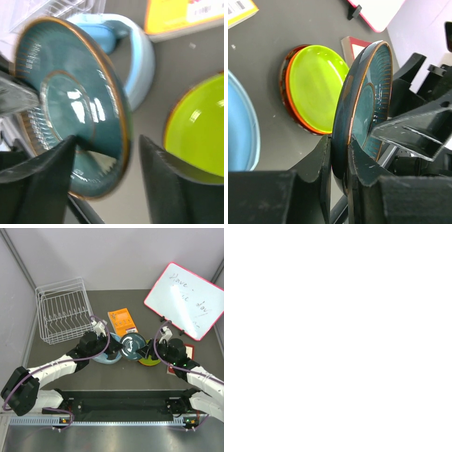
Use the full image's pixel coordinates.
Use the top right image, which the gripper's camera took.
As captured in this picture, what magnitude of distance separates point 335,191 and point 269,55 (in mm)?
260

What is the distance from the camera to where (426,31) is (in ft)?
1.95

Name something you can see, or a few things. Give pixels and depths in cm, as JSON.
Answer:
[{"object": "teal plate", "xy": [366, 108], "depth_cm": 19.3}]

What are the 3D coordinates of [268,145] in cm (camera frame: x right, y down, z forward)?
(-10.1, 4.7, 26.5)

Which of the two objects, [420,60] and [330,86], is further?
[330,86]

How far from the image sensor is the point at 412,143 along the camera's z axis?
213mm

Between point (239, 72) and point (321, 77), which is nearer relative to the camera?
point (239, 72)

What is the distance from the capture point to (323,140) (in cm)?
12.7

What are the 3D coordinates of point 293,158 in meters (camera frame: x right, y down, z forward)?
(-0.071, 0.072, 0.292)

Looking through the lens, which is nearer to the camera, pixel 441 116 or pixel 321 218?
pixel 321 218

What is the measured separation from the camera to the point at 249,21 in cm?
27.0

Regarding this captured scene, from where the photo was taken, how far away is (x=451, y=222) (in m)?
0.03

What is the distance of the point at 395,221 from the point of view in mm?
30

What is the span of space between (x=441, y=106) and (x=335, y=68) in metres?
0.22

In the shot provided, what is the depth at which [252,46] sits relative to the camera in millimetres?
268

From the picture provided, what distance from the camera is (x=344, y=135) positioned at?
0.371 feet

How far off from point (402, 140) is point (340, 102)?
122 mm

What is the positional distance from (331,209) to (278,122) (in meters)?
0.18
